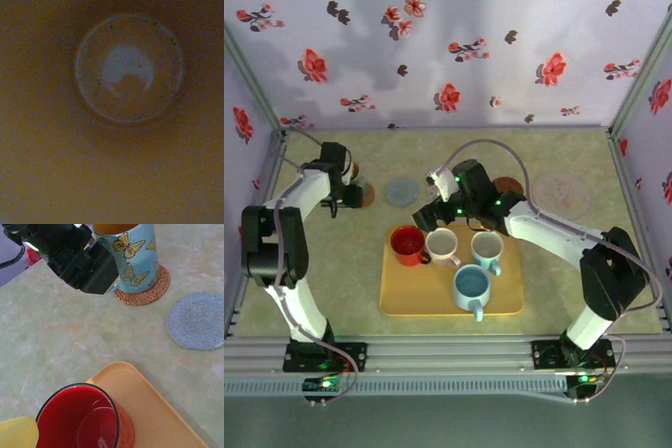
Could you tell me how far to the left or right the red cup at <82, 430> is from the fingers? 2.6 inches to the left
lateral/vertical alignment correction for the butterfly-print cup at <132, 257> 0.0 inches to the left / 2.7 inches up
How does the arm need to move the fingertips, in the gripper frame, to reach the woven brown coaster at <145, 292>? 0.9 inches to the right / 0.4 inches up / 11.4 inches forward
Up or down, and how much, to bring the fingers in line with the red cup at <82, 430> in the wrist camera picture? 5.3 inches down
